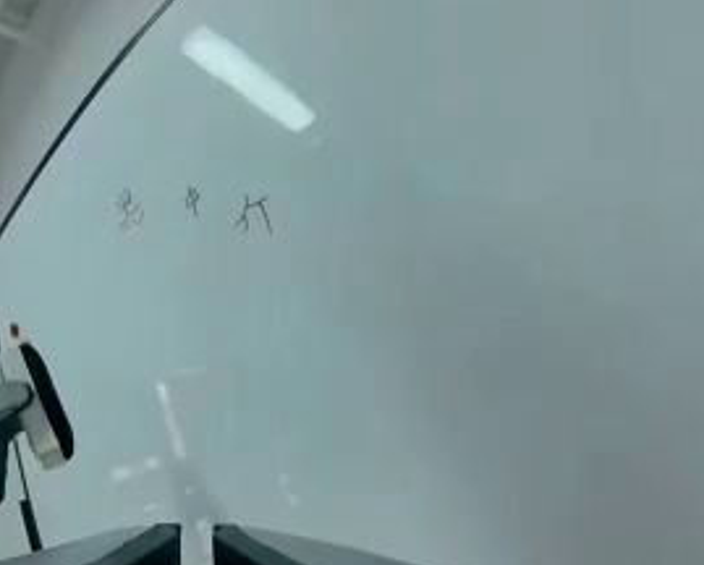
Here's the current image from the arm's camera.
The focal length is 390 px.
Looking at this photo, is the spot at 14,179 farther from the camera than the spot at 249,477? Yes
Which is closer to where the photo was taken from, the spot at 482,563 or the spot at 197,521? spot at 482,563
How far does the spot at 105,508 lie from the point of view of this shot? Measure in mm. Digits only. 417
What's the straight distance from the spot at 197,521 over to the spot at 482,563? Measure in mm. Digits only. 285
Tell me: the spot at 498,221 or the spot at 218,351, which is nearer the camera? spot at 498,221
